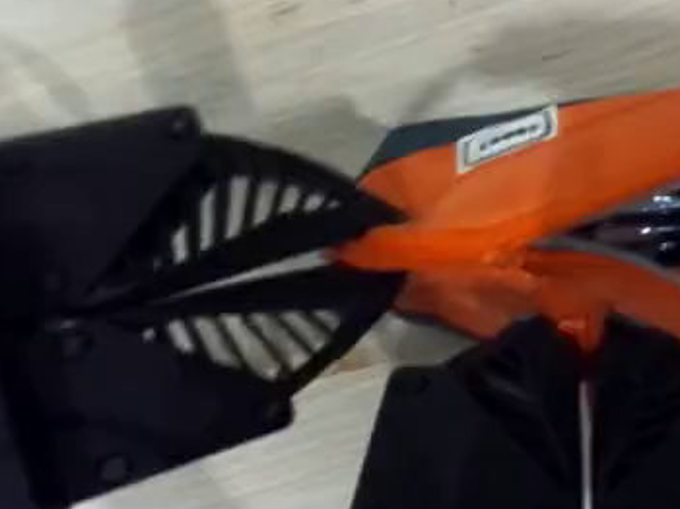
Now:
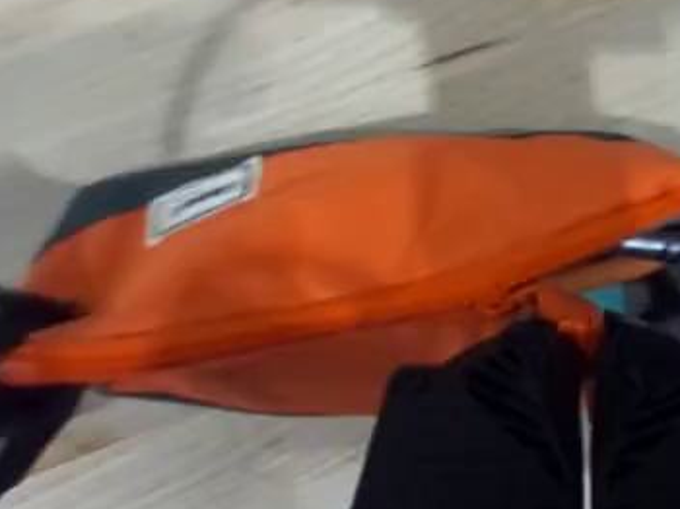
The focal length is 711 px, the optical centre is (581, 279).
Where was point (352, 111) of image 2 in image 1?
[628, 85]
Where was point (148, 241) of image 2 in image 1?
[459, 170]
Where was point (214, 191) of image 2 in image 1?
[518, 131]
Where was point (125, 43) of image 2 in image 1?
[447, 9]
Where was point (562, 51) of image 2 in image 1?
out of view
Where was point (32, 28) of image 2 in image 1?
out of view
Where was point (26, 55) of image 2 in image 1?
[369, 13]
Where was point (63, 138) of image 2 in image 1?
[382, 86]
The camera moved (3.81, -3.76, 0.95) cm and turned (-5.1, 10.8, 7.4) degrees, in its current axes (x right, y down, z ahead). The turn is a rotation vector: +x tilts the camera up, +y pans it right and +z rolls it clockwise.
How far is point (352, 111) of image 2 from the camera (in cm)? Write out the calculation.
Match in image 1: (628, 85)
Lens distortion: small
Without the rotation = (628, 85) rotated by (5.1, -10.8, -7.4) degrees = (462, 17)
Disparity in x = 462 - 352 = 110 px
Pixels from centre = 462 - 581 = -119 px
Depth = (focal length * move right - pixels from centre * move ahead) / disparity = (711 * 3.81 - (-119) * 0.95) / 110 = (2708.91 - (-113.05)) / 110 = 2821.96 / 110 = 25.7 cm
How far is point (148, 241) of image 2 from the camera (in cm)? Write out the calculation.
Match in image 1: (459, 170)
Lens distortion: small
Without the rotation = (459, 170) rotated by (5.1, -10.8, -7.4) degrees = (293, 123)
Disparity in x = 293 - 148 = 145 px
Pixels from centre = 293 - 581 = -288 px
Depth = (focal length * move right - pixels from centre * move ahead) / disparity = (711 * 3.81 - (-288) * 0.95) / 145 = (2708.91 - (-273.6)) / 145 = 2982.51 / 145 = 20.6 cm
